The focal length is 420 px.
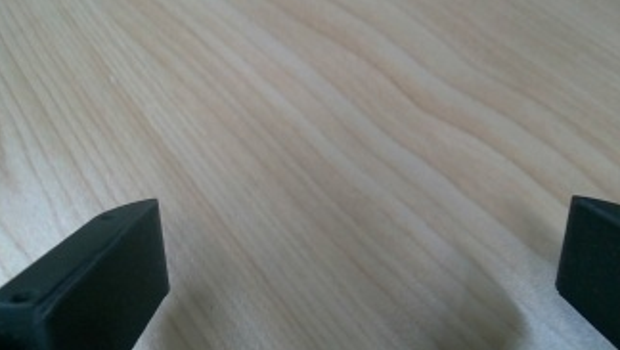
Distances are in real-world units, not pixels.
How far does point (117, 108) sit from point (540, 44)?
0.163 meters

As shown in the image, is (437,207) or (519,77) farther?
(519,77)

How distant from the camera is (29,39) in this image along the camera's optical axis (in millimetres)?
149

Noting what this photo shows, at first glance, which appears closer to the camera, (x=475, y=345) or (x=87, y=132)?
(x=475, y=345)

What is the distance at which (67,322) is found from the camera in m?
0.058

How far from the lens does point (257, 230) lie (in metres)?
0.122

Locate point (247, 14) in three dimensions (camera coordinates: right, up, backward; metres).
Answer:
(-0.024, 0.062, -0.163)

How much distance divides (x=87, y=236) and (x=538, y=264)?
4.74 inches

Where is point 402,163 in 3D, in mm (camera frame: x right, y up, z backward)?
(31, 4, -136)

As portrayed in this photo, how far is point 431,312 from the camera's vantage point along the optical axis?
0.114 meters

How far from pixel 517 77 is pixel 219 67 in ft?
0.370

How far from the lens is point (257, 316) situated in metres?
0.111

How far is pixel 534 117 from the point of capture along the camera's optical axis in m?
0.150

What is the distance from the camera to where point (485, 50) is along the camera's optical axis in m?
0.164

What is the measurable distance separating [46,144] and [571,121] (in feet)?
0.587

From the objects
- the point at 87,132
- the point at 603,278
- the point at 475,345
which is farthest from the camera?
the point at 87,132

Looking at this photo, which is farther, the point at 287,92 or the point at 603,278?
the point at 287,92

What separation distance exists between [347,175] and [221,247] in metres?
0.045

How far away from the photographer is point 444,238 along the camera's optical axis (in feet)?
0.411

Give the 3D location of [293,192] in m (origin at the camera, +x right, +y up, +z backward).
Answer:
(-0.005, -0.005, -0.129)

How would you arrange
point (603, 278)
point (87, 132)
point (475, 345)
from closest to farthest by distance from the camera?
point (603, 278)
point (475, 345)
point (87, 132)

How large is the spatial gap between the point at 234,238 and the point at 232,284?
0.013 metres

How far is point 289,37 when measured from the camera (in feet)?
0.522
